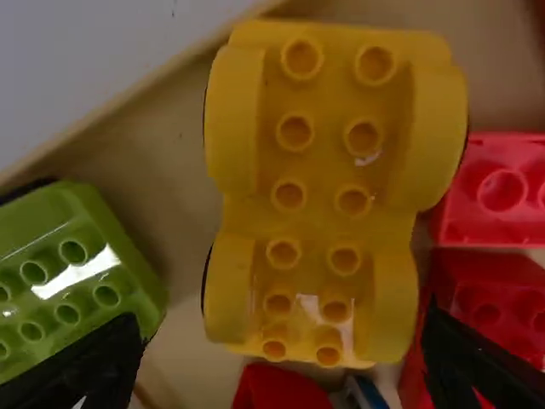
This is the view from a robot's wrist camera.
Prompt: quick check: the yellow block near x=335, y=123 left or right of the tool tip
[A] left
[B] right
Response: B

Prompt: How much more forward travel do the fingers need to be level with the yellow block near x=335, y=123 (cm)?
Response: 0.8 centimeters

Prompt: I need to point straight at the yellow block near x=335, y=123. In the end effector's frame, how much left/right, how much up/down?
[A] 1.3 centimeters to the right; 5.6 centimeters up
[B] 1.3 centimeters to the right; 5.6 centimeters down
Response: A

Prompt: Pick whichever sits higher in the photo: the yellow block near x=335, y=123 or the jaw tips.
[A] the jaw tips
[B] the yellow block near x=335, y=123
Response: B

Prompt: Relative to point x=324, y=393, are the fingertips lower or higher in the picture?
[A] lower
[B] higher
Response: B

